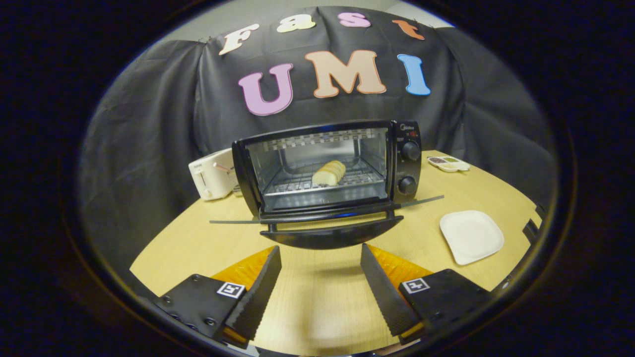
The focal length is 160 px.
Question: distance camera point x=409, y=180
Give it in metres. Format: JSON
Answer: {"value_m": 0.286}

Question: In this image, is point x=200, y=239 over 0.5 metres away from the camera? Format: JSON
Answer: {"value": false}

Question: is the camera less than 0.3 metres away from point x=203, y=107
Format: JSON
Answer: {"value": false}

Question: Seen from the camera, which is farther off, point x=357, y=295 or point x=268, y=146? Format: JSON
Answer: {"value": "point x=268, y=146"}

Question: Estimate the true distance between point x=340, y=130 and point x=203, y=107. Give it in metres. Format: JSON
Answer: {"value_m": 0.954}

Question: Tell which is farther away: point x=281, y=106 or point x=340, y=130. Format: JSON
Answer: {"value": "point x=281, y=106"}

